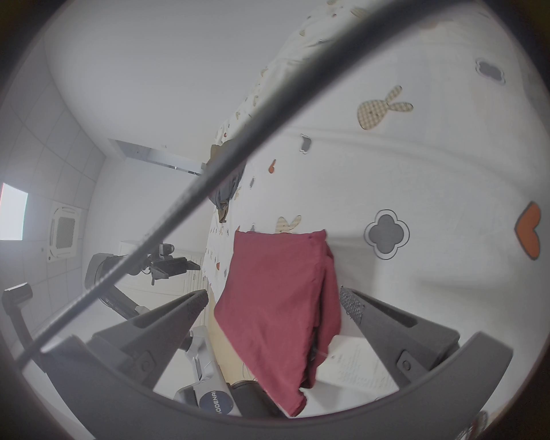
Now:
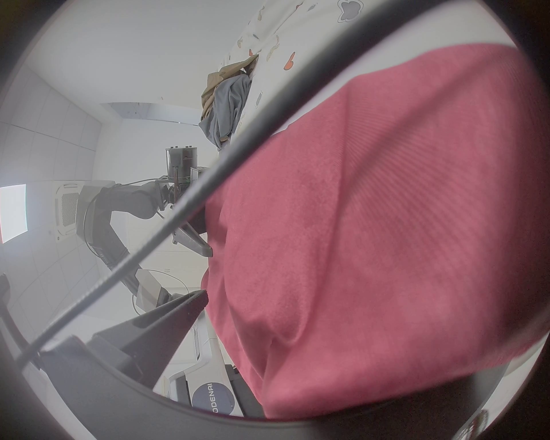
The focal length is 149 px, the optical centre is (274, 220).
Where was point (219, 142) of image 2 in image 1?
[219, 204]
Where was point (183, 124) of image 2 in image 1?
[181, 171]
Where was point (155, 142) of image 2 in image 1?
[153, 185]
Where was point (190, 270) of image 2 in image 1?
hidden
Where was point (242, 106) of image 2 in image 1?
[239, 179]
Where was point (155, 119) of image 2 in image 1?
[155, 163]
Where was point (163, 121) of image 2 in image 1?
[163, 166]
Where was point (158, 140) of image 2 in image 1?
[156, 183]
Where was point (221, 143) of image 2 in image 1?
[221, 204]
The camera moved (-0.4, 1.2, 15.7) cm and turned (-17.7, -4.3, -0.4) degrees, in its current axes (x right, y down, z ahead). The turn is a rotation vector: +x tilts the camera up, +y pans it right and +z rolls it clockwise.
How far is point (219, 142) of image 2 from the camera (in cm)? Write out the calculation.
In image 1: (219, 204)
Lens distortion: too large to triangulate
Depth ≈ 57.0 cm
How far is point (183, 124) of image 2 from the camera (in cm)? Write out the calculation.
In image 1: (181, 171)
Lens distortion: too large to triangulate
Depth ≈ 258.1 cm
